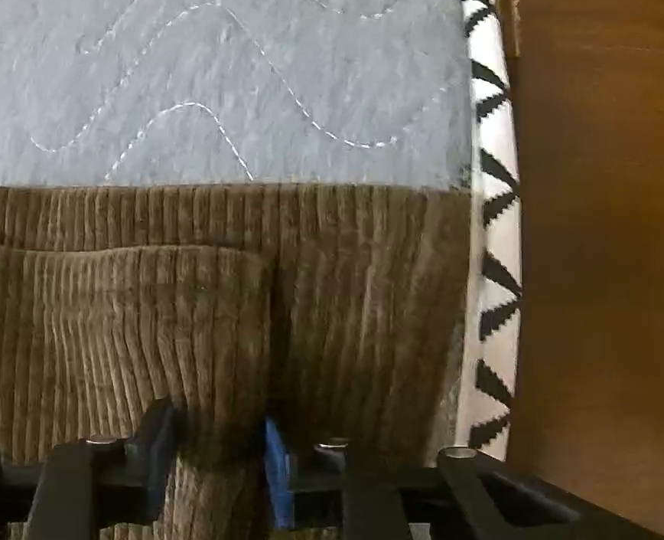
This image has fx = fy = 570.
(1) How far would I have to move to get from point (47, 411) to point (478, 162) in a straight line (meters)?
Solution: 0.147 meters
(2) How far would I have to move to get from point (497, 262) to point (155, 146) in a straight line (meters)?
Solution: 0.143 meters
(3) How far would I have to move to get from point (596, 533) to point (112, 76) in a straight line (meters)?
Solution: 0.254 meters
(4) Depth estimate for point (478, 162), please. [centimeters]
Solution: 16.7 centimeters
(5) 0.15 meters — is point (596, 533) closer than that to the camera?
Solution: yes
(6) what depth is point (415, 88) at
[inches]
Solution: 7.4 inches
